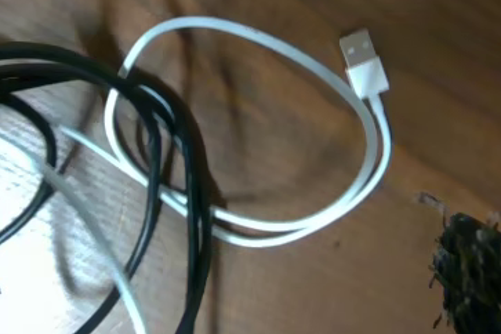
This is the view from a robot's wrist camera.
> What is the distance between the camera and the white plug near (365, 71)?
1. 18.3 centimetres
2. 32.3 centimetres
1. 18.3 centimetres
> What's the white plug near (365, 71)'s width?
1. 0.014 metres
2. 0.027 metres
1. 0.014 metres
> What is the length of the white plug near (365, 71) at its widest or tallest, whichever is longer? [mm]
26 millimetres.
